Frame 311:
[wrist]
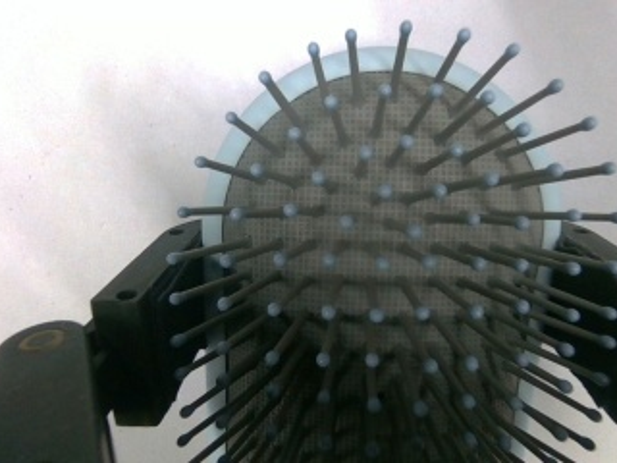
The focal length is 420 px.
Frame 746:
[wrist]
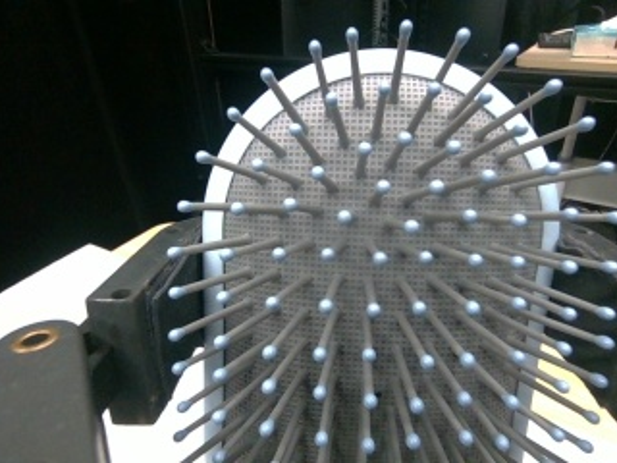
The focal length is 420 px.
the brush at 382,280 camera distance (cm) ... 8
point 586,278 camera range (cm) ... 8
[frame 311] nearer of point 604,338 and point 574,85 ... point 604,338
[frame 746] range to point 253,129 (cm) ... 8
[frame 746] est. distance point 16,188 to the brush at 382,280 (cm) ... 116
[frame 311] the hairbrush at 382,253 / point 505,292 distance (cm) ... 2
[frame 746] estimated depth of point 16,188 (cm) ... 101
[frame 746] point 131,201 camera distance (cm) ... 132
